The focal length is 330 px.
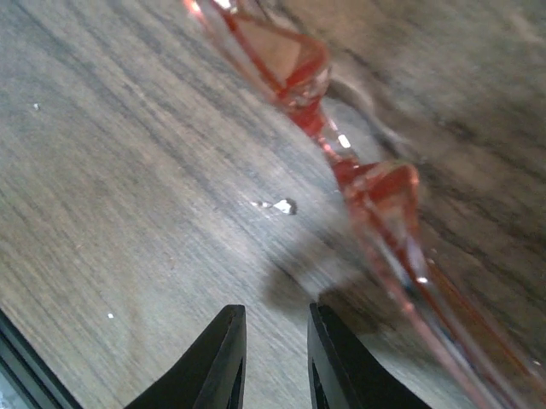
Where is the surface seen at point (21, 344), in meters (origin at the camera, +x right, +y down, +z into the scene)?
(-0.158, 0.089, 0.209)

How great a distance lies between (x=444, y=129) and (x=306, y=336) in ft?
0.228

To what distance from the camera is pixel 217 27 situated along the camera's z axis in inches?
3.36

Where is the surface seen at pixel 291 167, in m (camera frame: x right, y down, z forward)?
(0.005, -0.010, 0.087)

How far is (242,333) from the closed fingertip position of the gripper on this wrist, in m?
0.012

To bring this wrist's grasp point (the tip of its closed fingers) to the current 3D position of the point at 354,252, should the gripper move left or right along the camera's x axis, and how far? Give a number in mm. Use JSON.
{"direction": "right", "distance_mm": 20}

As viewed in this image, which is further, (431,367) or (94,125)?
(94,125)

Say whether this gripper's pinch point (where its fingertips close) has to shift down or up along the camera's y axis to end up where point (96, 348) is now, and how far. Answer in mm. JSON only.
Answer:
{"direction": "down", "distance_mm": 38}

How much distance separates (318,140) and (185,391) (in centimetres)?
6.0

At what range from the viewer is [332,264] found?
90 mm

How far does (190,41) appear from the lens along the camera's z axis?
9.0 cm

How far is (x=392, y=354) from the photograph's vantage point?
8.9cm

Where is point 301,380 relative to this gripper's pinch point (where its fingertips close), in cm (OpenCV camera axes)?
(0.8, 2.3, 1.2)

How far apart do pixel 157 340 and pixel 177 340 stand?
1.2cm

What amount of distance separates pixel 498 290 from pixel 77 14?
0.143m

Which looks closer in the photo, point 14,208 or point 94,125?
point 94,125

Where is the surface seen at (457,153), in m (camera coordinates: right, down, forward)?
(0.039, -0.011, 0.069)

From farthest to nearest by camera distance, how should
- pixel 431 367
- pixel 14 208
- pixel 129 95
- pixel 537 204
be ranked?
pixel 14 208
pixel 129 95
pixel 431 367
pixel 537 204

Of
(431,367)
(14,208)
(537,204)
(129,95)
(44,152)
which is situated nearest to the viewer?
(537,204)

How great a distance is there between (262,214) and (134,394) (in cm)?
12.9

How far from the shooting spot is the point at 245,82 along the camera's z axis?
86 millimetres

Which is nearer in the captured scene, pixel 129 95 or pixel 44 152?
pixel 129 95

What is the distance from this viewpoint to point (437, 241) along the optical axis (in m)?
0.076

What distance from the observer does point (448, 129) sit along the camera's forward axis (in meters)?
0.068

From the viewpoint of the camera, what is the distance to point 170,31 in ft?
0.302

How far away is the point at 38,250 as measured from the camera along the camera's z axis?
0.164m
